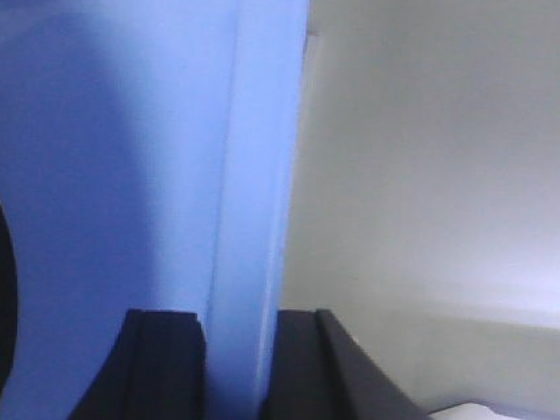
* **pixel column 267, row 162 depth value (cm):** 10.8
* **farther item, pixel column 219, row 318 vs pixel column 191, row 191:** pixel column 191, row 191
* **pixel column 236, row 76 / pixel column 72, row 90 distance (cm):** 11.1
* **pixel column 60, row 386 depth (cm):** 20.1
* **depth to pixel column 90, row 315 (cm):** 19.8
* **more distant of pixel column 236, row 76 / pixel column 72, row 90:** pixel column 72, row 90
